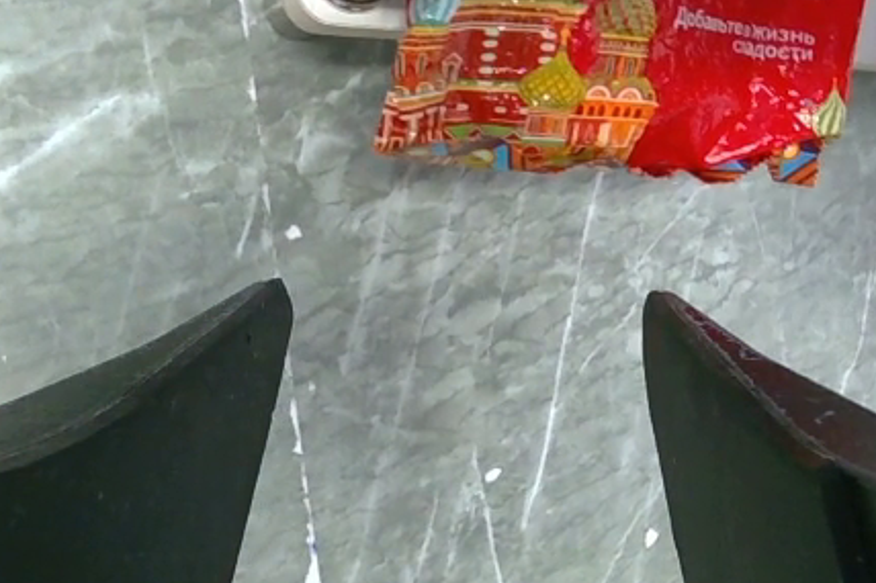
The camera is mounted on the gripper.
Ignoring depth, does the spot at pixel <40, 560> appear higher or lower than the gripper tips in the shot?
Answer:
Lower.
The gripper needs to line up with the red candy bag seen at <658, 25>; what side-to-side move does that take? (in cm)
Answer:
Right: 5.9 centimeters.
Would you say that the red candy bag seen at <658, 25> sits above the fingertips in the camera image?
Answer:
Yes.
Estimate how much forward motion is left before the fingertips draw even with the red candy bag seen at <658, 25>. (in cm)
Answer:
14.0 centimeters.
